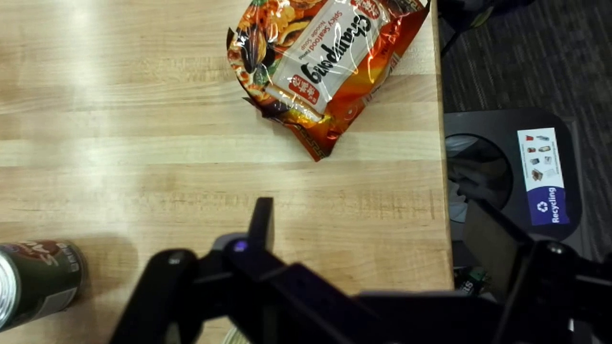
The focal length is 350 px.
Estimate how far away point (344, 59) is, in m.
0.288
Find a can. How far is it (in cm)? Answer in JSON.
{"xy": [40, 276], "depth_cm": 26.9}
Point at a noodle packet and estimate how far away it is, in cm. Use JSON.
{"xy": [325, 57], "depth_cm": 28.8}
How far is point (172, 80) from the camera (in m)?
0.340
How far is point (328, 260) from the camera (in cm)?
31.0
